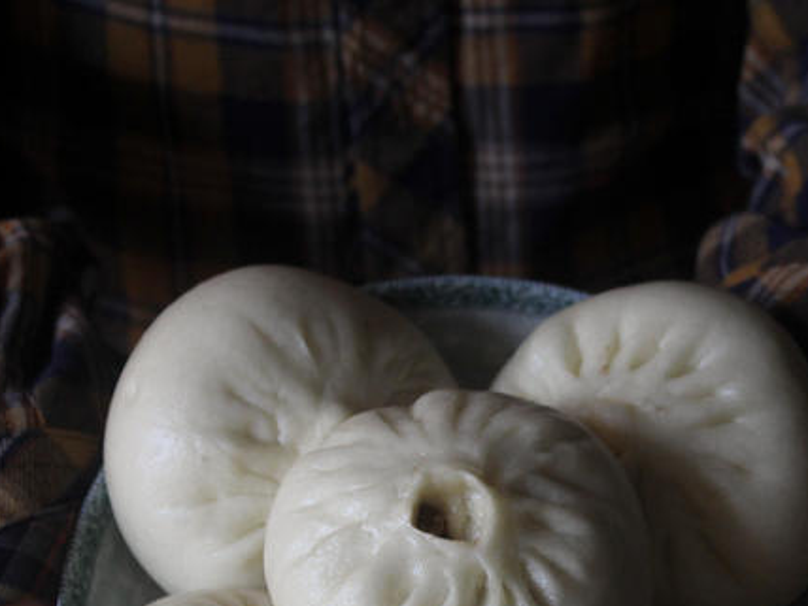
The steamed bun at 461,567 closer than 0.8 m to the lens? Return a boolean. true
Given the surface at 46,561 and the surface at 95,44, return the one farther from the camera. the surface at 95,44
Can you tell how far the surface at 576,59 is from the camera? about 0.61 m
How far is the surface at 34,593 from where the picture was taken? about 0.52 m
Distance from the steamed bun at 461,567 to the surface at 576,59? about 0.25 m
